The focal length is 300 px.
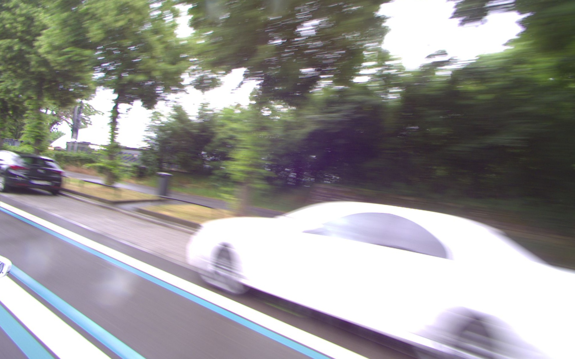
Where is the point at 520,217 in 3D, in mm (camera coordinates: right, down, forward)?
(7556, 922, 9634)

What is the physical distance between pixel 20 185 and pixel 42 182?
0.82m

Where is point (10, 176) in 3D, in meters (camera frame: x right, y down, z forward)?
(-9.59, -0.37, 10.19)

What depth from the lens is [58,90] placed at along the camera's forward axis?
17.8 meters

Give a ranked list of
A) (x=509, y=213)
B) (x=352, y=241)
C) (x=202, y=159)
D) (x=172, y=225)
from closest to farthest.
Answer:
(x=352, y=241), (x=172, y=225), (x=509, y=213), (x=202, y=159)

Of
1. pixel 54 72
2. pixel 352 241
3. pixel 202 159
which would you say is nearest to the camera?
pixel 352 241

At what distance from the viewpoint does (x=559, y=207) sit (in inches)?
379

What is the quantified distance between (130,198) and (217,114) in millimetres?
9690

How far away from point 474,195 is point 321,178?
711 cm

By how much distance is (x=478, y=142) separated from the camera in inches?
399

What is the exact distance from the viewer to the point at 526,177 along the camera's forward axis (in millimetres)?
10927

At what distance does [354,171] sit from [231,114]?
10.4m

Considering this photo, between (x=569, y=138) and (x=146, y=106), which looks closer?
(x=569, y=138)

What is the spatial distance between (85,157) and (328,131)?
65.5ft

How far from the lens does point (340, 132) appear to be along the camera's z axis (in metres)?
14.5

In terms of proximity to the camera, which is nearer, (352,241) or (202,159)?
(352,241)

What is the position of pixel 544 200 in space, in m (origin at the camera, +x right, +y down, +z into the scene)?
(8.92, 0.44, 10.32)

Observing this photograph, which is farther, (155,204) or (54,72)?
(54,72)

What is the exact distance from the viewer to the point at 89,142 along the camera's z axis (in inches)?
1151

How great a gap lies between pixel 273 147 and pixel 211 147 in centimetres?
376

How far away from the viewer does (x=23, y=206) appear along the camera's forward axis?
8.23 meters

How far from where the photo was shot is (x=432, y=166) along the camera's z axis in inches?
534

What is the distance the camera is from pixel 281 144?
16120mm
